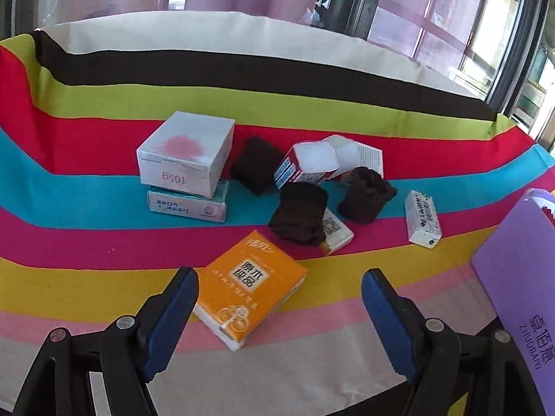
- max dimension of the red-and-white carton: 5 centimetres
- estimated width of the red-and-white carton: 3 centimetres
- true distance the orange tissue pack near (252, 286) to the small white barcode box near (423, 218): 21 centimetres
- farther from lens, the small white barcode box or the teal pack near (190, 205): the small white barcode box
- camera proximity the orange tissue pack near (252, 286) vs the red-and-white carton: the orange tissue pack
